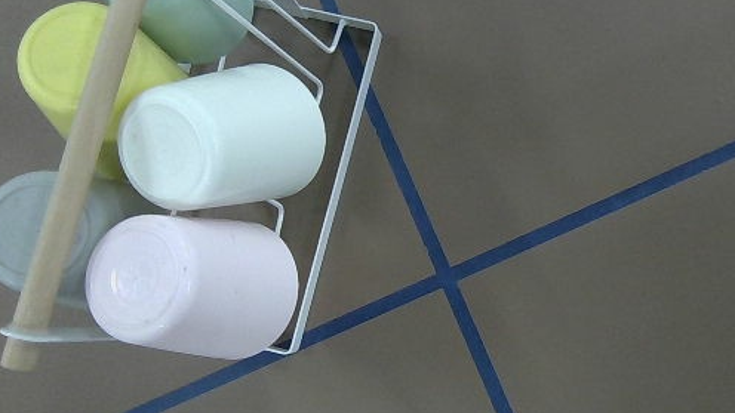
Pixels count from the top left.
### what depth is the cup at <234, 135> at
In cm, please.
Depth: 31.7 centimetres.

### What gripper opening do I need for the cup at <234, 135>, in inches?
Somewhere near 2.4 inches.

